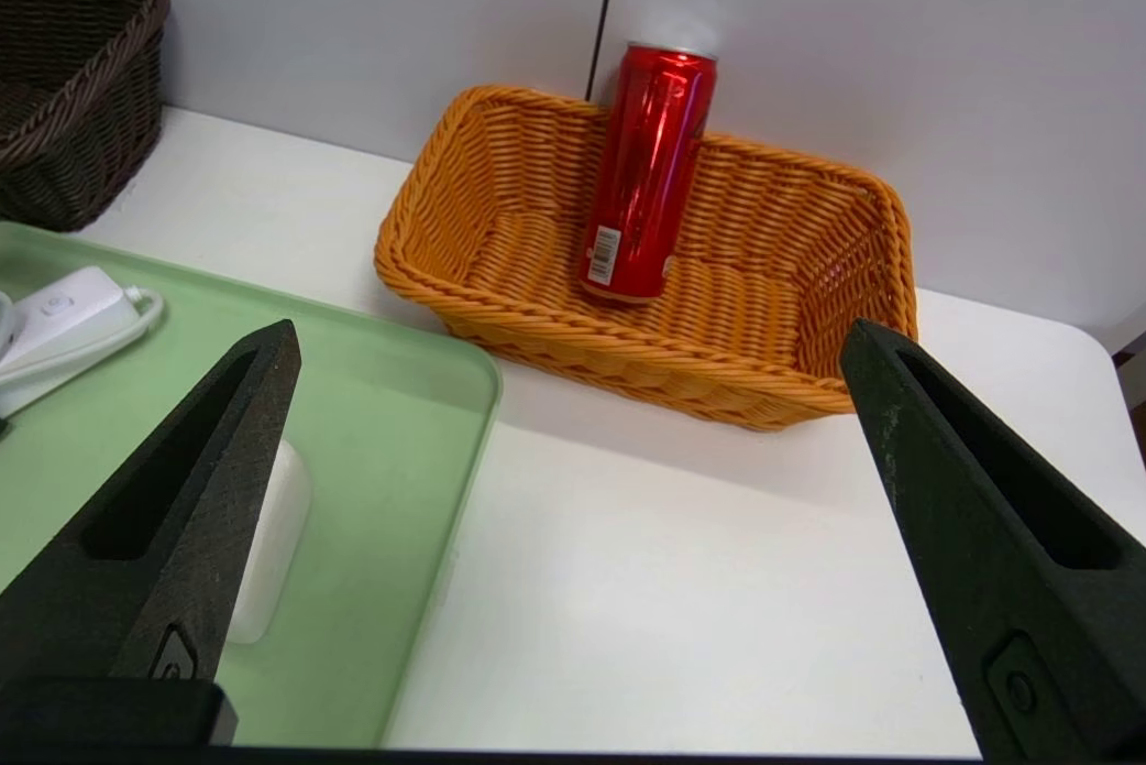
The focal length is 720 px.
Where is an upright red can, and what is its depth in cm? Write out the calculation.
Position in the image: (645, 170)
Endpoints: (619, 303), (672, 50)
Apparent size = √((672 − 619)² + (303 − 50)²) = 258 px
Physical size ≈ 14.8 cm
Distance = focal length × physical size / apparent size = 720 × 14.8 / 258 = 41.3 cm
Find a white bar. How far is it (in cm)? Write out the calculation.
Position in the image: (272, 545)
Endpoints: (248, 644), (299, 455)
Apparent size = √((299 − 248)² + (644 − 455)²) = 196 px
Physical size ≈ 9.3 cm
Distance = focal length × physical size / apparent size = 720 × 9.3 / 196 = 34.2 cm
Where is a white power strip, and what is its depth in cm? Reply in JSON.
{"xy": [54, 314], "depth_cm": 41.2}
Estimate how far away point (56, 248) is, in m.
0.478
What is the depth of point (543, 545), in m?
0.389
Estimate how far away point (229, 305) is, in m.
0.467
